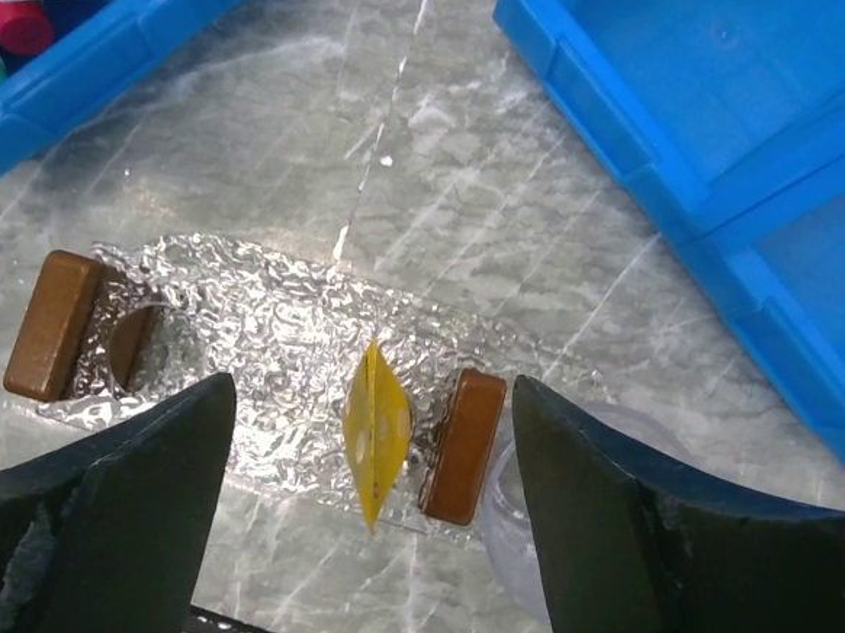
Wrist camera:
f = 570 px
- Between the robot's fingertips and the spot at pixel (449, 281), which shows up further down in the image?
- In the image, the robot's fingertips appear further down.
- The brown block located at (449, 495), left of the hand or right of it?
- The answer is right.
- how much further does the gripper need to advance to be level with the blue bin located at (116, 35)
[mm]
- Around 188 millimetres forward.
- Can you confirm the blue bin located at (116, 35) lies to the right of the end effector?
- Nope.
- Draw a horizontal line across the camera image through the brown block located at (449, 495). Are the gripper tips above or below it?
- In the camera image, the gripper tips are above the brown block located at (449, 495).
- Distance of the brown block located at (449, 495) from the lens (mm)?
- About 217 millimetres.
